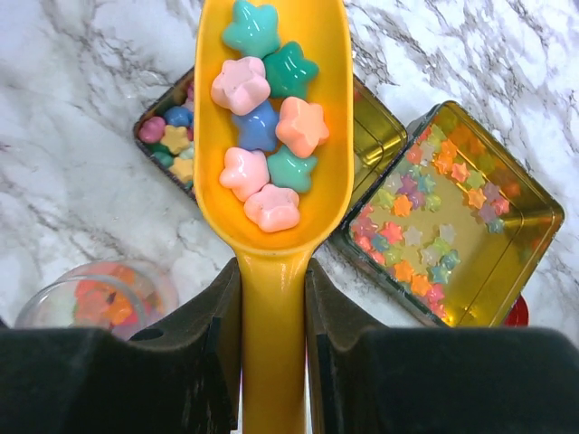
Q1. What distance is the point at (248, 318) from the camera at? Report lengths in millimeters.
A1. 118 millimeters

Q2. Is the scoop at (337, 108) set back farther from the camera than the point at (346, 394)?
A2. Yes

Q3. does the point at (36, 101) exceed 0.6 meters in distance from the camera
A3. No

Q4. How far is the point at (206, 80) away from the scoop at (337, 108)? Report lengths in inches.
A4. 2.0 inches

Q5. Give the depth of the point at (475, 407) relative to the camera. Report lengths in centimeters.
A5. 2.9 centimeters

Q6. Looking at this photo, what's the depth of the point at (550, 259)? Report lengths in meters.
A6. 0.403 meters

